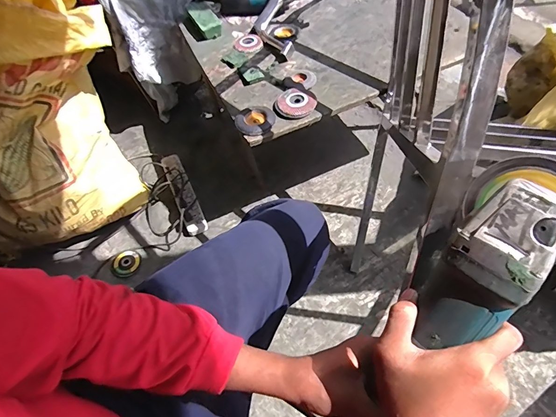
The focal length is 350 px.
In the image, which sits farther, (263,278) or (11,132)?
(11,132)

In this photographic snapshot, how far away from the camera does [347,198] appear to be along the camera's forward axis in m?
1.19

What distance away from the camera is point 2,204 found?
96.4 centimetres

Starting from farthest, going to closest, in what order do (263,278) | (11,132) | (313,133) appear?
(313,133) → (11,132) → (263,278)

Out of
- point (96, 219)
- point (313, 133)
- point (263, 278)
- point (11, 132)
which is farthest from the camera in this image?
point (313, 133)

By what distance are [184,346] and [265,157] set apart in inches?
39.29

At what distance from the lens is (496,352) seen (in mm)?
246

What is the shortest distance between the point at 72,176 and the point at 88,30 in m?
0.39

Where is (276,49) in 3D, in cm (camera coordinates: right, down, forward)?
(-0.3, -45.4, 100.7)

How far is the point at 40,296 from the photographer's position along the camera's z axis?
0.29m

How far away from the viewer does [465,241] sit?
250mm

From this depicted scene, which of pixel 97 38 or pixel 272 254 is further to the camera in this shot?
pixel 97 38

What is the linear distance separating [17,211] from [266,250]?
81.1 centimetres

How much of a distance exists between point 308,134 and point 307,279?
3.025 ft

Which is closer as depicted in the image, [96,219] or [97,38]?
[97,38]

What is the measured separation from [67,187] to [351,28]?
92.1cm

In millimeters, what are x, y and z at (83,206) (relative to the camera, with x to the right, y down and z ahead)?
(-550, -5, 1029)

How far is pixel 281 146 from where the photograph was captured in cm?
133.3

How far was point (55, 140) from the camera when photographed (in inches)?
38.79

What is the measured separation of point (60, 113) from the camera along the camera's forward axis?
3.333 ft

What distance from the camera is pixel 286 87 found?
89.6 centimetres

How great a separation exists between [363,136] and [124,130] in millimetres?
944

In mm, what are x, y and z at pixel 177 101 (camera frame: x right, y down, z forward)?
(-395, -425, 1415)
